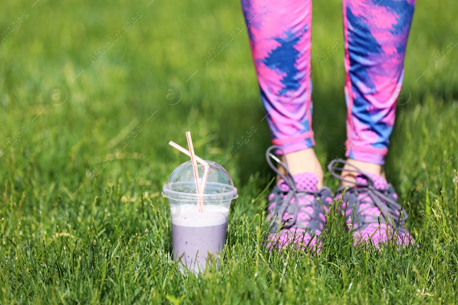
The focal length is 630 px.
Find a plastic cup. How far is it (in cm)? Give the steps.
Position in the image: (197, 223)
Edges: (196, 272), (201, 165)
Size in the image = √((201 - 196)² + (272 - 165)²) = 107 px
True size ≈ 14.5 cm
Distance = focal length · true size / size in the image = 630 · 14.5 / 107 = 85.4 cm
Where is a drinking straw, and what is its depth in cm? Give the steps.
Position in the image: (195, 169)
Edges: (187, 131), (202, 211)
Size in the image = √((202 - 187)² + (211 - 131)²) = 81 px
True size ≈ 10.8 cm
Distance = focal length · true size / size in the image = 630 · 10.8 / 81 = 84.0 cm
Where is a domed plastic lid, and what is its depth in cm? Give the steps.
Position in the image: (187, 183)
Edges: (164, 185), (236, 188)
Size in the image = √((236 - 164)² + (188 - 185)²) = 72 px
True size ≈ 9.9 cm
Distance = focal length · true size / size in the image = 630 · 9.9 / 72 = 86.6 cm
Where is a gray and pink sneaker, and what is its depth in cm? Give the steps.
Position in the image: (296, 207)
Edges: (278, 146), (302, 249)
Size in the image = √((302 - 278)² + (249 - 146)²) = 106 px
True size ≈ 16.3 cm
Distance = focal length · true size / size in the image = 630 · 16.3 / 106 = 96.9 cm
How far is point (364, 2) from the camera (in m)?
0.930
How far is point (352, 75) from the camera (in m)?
0.978
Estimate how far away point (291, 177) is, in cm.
99.5
